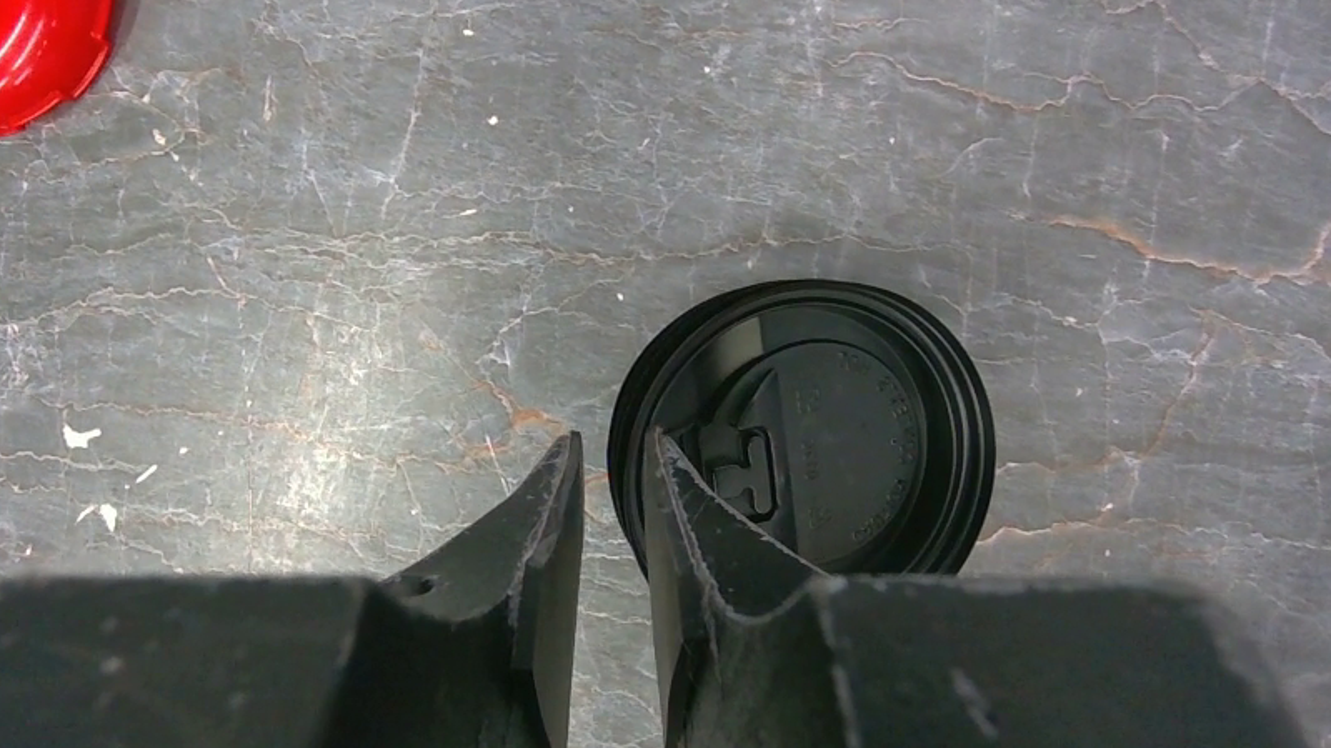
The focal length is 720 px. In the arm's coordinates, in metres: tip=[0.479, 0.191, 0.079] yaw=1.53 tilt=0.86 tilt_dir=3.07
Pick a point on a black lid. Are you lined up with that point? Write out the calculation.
Black lid: pixel (808, 383)
Spot straight below the gripper: (610, 429)
Gap right in the image ≈ 0.050 m
Gap up in the image ≈ 0.013 m
Image right, in the arm's axes = (cos(yaw), sin(yaw)) = (cos(1.53), sin(1.53)) = (0.041, 0.999)
Image up, in the arm's axes = (-sin(yaw), cos(yaw)) = (-0.999, 0.041)
Move = gap right × image right + gap up × image up = 0.050 × (0.041, 0.999) + 0.013 × (-0.999, 0.041) = (-0.011, 0.050) m
Goal = tip + move = (0.479, 0.191) + (-0.011, 0.050) = (0.468, 0.241) m
Distance to move = √((-0.011)² + 0.050²) = 0.051 m
Lined up (within 0.02 m)? 0.051 ≥ 0.02, so no
